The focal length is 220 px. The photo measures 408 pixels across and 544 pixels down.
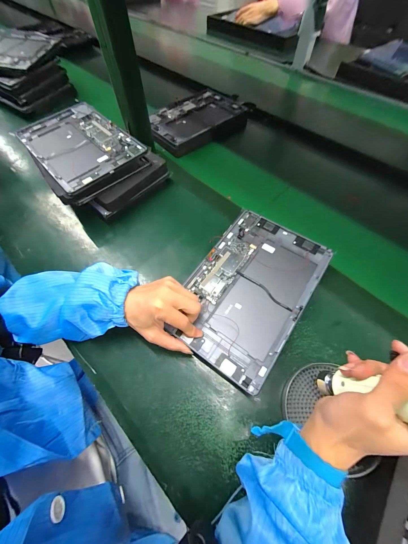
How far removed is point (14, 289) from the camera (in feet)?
1.004

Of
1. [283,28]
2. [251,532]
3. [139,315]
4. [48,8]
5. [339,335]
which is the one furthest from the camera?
[48,8]

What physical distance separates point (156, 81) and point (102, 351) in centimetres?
90.6

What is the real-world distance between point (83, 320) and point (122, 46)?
0.567 m

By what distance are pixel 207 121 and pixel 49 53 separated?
1.635 feet

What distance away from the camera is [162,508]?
39.0 cm

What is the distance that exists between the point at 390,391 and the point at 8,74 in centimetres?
98.7

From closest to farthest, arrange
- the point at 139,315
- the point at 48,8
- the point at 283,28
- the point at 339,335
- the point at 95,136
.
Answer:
the point at 139,315
the point at 339,335
the point at 95,136
the point at 283,28
the point at 48,8

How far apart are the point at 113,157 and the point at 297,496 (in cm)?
52.8

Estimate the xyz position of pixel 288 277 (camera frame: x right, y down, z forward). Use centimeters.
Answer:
(13.2, 0.9, 34.8)

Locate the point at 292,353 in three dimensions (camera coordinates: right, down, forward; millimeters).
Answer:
(127, 117, 319)

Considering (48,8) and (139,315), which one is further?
(48,8)

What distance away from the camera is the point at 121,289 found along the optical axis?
0.983 ft

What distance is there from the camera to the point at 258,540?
0.175 metres

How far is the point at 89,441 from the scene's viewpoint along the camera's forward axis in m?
0.325

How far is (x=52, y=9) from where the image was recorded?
150.7 centimetres

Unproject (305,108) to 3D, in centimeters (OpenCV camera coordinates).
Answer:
(34.2, -55.0, 74.3)

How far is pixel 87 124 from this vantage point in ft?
1.543

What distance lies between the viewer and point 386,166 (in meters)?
0.511

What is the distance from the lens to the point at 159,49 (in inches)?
35.92

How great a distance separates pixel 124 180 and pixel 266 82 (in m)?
0.725

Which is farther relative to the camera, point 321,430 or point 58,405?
point 58,405

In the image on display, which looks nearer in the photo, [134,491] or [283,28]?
[134,491]
